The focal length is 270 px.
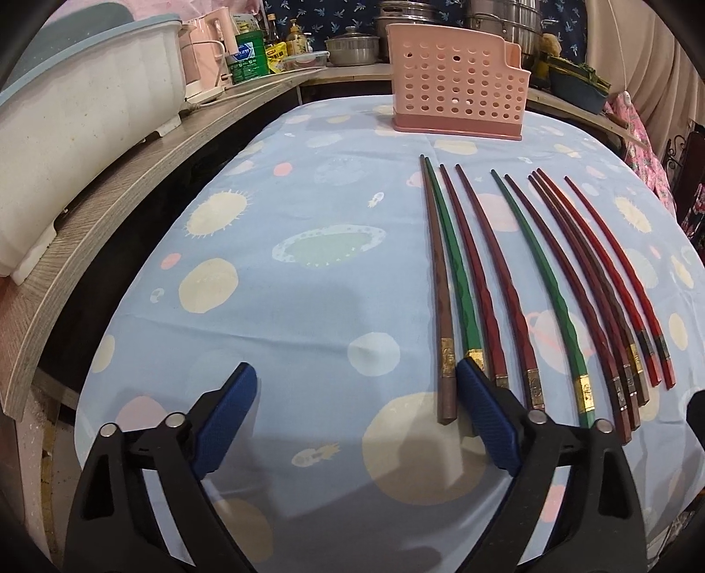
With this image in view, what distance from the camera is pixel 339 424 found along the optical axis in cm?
10.6

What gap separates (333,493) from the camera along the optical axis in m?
0.086

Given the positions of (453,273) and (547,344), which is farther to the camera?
(453,273)

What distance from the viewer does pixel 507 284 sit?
13.9 centimetres

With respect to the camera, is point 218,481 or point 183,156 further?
point 183,156

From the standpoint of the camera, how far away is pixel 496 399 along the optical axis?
3.03 inches

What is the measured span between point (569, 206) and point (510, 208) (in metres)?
0.072

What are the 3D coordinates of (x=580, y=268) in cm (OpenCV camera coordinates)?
(16.1, -1.2, 14.2)

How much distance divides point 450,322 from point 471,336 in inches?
0.52

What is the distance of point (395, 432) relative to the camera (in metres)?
0.101

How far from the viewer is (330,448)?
0.099 metres

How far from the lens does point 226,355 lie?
0.131 m

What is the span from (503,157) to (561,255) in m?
0.154

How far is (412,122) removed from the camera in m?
0.292

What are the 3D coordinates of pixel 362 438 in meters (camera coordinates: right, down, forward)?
(0.004, 0.064, 0.101)

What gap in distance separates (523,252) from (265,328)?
168 millimetres
